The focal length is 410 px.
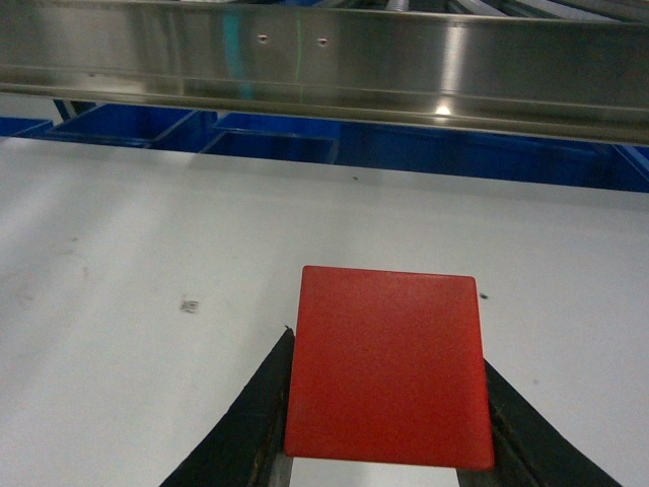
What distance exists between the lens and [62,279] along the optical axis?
1.212 feet

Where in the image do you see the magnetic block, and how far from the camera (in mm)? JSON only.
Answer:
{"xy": [387, 364], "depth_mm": 75}

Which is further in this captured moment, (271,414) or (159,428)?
(159,428)

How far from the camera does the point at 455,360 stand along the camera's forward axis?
7.5 cm

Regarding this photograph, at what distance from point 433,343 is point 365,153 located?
708 mm

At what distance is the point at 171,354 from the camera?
1.036ft

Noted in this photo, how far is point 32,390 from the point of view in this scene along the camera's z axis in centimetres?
29.3

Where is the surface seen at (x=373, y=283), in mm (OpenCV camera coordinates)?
(8, 6, 81)

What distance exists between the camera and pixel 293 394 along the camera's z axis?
73 millimetres

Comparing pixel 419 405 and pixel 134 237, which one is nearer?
pixel 419 405

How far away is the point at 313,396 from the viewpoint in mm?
73

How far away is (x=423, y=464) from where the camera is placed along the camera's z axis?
6.8 centimetres

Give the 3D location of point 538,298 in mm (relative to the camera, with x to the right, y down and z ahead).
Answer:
(181, 41, 359)

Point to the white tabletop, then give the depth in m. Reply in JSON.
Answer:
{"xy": [152, 234], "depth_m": 0.414}

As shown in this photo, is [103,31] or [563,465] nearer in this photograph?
[563,465]

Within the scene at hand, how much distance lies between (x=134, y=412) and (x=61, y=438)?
0.046 m

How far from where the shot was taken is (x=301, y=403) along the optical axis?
0.235 ft

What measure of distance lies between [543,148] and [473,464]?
74.8 cm

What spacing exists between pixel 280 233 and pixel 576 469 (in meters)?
0.370
